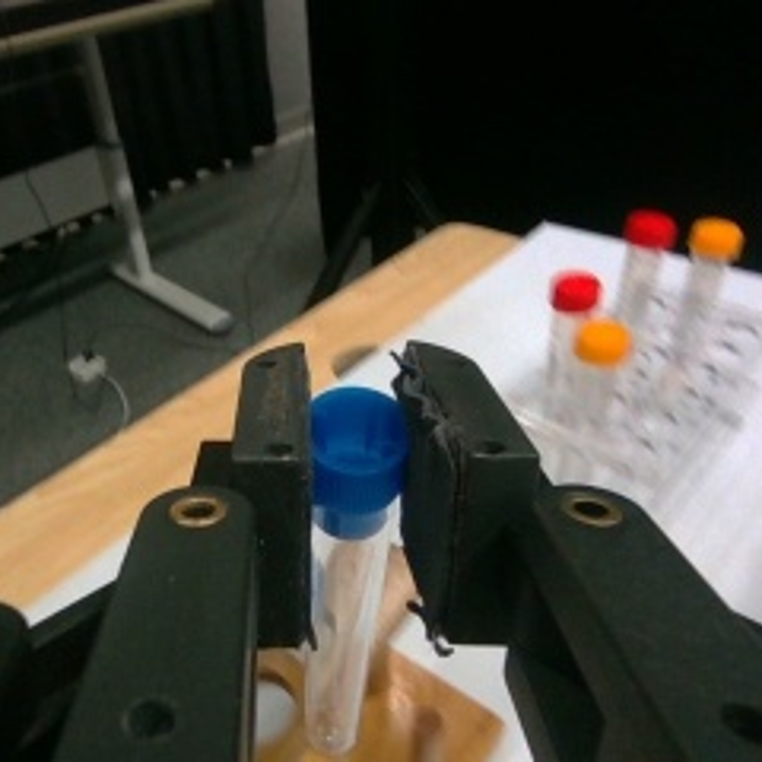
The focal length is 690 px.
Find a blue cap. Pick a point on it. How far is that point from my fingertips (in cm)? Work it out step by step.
Where the fingertips would meet: at (347, 428), depth ≈ 11.4 cm
Blue cap: at (360, 442), depth ≈ 9.6 cm
Forward = object depth - fingertip depth = 9.6 - 11.4 = -1.8 cm
Right of the fingertips ≈ 0.0 cm
Down from the fingertips ≈ 0.1 cm
Straight-line distance = sqrt(forward^2 + right^2 + down^2) = sqrt((-1.8)^2 + 0.0^2 + 0.1^2) = 1.8 cm
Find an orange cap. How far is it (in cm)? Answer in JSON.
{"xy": [715, 233], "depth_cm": 34.3}
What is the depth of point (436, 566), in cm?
8.0
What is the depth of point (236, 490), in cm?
7.7
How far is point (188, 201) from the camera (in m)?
2.397
